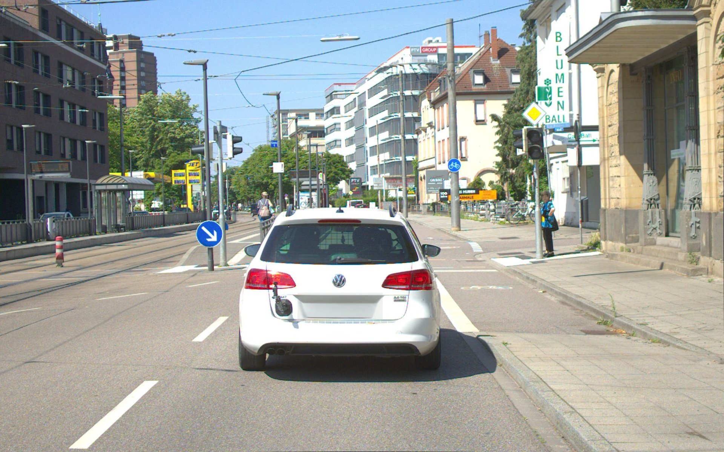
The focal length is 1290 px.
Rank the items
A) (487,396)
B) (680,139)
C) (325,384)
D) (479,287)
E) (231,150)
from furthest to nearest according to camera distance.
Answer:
(231,150) → (680,139) → (479,287) → (325,384) → (487,396)

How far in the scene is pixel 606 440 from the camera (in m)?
7.81

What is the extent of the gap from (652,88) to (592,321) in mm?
12309

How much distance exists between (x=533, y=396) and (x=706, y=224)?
1267 centimetres

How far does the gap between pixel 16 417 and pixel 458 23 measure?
48746 millimetres

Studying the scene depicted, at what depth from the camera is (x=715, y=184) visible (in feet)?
70.4

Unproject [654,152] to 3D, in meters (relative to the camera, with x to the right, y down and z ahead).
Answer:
(6.29, -1.46, 27.57)

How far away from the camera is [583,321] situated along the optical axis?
649 inches

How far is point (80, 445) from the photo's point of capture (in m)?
8.12

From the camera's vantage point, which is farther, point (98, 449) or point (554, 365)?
point (554, 365)

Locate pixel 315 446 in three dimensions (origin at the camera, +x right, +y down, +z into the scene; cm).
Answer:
(-28, 141, 813)

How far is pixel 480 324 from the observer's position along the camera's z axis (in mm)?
15726

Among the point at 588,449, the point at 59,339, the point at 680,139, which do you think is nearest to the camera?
the point at 588,449

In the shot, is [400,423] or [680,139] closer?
[400,423]

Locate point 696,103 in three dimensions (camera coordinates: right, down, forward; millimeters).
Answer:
(6417, -2228, 24621)

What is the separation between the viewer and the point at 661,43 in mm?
24062

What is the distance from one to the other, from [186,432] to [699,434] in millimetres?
3253

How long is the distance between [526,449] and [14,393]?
4.57 m

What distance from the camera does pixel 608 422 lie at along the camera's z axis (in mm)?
8396

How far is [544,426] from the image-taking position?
8734 millimetres

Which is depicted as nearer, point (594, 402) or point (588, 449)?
point (588, 449)

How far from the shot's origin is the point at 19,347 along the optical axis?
13944 millimetres

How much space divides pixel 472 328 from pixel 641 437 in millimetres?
7441
